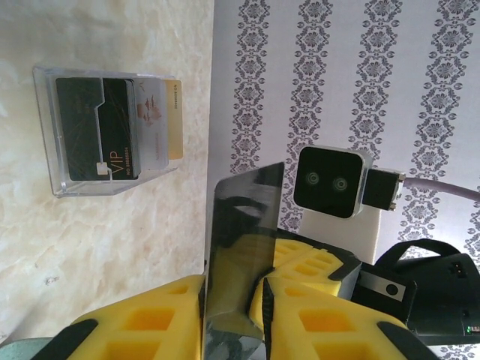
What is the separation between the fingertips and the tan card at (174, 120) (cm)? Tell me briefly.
About 25.3 centimeters from the tan card at (174, 120).
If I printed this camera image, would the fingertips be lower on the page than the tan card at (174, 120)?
Yes.
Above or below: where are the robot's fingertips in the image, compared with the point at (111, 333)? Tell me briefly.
In the image, the robot's fingertips are above the point at (111, 333).
